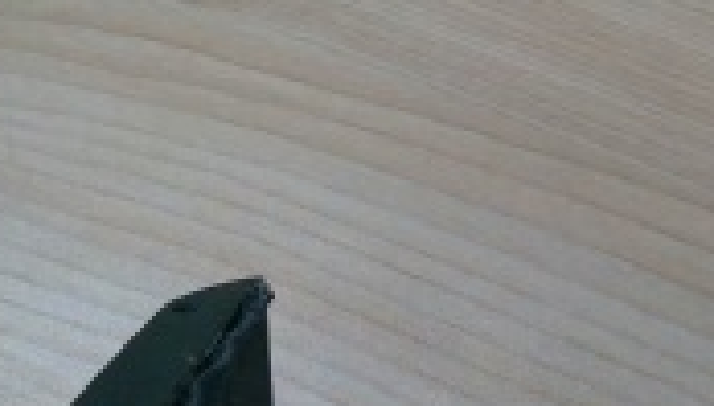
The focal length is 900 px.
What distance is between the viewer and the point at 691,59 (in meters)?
0.19

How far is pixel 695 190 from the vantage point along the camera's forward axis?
166 mm

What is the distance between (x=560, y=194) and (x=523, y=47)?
0.133 ft

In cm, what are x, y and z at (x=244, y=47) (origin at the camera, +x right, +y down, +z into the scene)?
(-2.3, -3.3, 20.0)

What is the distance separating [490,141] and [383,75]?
1.12 inches

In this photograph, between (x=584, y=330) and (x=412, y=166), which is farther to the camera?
(x=412, y=166)

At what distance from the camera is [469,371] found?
0.485 feet

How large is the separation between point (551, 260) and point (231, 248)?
58mm

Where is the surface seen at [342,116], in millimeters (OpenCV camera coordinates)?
(-2, -17, 185)

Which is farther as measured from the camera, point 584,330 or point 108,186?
point 108,186

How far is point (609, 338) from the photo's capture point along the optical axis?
14.9 centimetres

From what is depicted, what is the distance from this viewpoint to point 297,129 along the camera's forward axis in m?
0.18

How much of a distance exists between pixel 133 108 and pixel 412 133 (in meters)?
0.06

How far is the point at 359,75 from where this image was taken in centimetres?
19.1

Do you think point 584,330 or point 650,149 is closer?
point 584,330

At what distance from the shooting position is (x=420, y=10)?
0.20 metres

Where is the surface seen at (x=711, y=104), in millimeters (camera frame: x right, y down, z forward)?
(73, -20, 178)

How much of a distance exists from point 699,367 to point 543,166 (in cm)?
5.0

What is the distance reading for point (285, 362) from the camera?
15.2 centimetres

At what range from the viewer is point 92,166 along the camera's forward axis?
0.18m

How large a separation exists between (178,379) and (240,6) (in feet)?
0.46
